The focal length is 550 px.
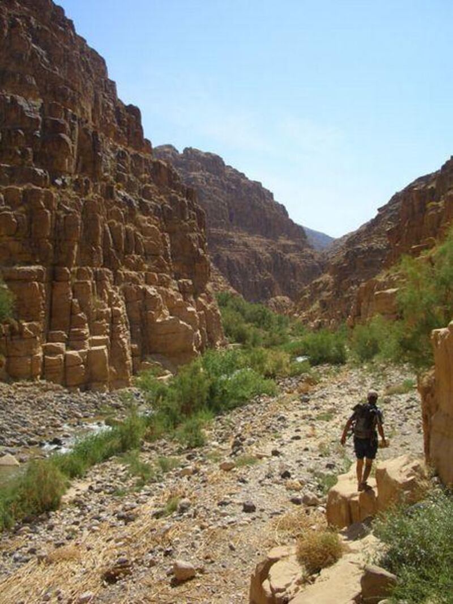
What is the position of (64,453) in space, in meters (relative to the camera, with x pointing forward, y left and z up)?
(17.55, 5.15, -4.80)

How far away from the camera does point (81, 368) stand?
2845 centimetres

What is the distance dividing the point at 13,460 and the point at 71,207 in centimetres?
1835

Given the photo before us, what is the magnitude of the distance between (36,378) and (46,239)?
7.68 metres

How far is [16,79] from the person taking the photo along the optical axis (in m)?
35.7

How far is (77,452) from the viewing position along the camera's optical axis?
1584 centimetres

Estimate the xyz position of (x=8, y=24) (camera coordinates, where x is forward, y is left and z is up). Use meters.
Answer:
(37.62, 14.90, 18.96)

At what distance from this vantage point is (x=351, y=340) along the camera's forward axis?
114ft

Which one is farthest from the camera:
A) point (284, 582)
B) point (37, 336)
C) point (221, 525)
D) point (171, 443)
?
point (37, 336)

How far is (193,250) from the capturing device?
4409 cm

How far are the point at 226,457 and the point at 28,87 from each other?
3110 centimetres

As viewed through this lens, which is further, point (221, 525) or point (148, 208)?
point (148, 208)

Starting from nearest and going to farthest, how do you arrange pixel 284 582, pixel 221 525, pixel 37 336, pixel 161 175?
pixel 284 582
pixel 221 525
pixel 37 336
pixel 161 175

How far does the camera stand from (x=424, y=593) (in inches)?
173

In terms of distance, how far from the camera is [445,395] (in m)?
7.12

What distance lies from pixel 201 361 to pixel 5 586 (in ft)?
55.8

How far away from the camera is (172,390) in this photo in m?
21.6

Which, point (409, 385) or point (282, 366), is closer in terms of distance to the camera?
point (409, 385)

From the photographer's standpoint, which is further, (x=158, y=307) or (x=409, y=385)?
(x=158, y=307)

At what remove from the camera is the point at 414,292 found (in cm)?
1363

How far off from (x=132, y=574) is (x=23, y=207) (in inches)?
991

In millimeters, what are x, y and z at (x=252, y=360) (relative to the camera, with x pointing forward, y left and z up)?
(30891, -1444, -3253)

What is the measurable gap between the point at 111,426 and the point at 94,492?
8.82m
